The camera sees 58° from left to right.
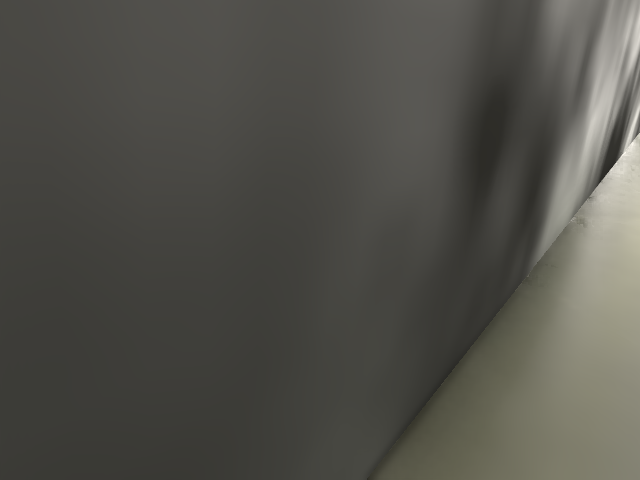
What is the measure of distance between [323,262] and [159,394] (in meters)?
0.08

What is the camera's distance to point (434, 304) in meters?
0.35

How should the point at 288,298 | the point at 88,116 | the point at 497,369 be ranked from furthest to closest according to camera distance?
the point at 497,369, the point at 288,298, the point at 88,116

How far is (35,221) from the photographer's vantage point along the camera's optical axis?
0.11m

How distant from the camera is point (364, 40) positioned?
7.80 inches

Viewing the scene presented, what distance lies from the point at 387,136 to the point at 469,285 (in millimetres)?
213

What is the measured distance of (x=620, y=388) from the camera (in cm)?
43.2

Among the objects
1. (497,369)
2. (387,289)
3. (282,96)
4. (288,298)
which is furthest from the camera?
(497,369)

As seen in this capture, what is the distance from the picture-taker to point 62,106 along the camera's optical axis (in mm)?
108

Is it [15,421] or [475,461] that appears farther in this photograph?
[475,461]

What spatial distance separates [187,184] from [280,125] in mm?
40

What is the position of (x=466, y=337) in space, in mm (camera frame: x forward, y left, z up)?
(450, -114, -76)

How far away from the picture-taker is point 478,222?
1.290ft

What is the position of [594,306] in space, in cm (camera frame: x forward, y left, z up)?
(56.9, -27.1, -6.6)

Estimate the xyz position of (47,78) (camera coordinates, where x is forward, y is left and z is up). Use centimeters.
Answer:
(10.4, 4.9, 2.9)

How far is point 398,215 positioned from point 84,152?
0.17 m

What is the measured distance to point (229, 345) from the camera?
6.85 inches

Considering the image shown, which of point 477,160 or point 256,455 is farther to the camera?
point 477,160

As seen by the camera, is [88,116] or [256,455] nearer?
[88,116]

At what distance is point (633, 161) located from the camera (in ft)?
4.55

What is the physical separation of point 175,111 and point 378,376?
202mm

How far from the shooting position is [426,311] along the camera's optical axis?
34.1cm

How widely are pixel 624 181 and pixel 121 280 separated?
4.008 feet
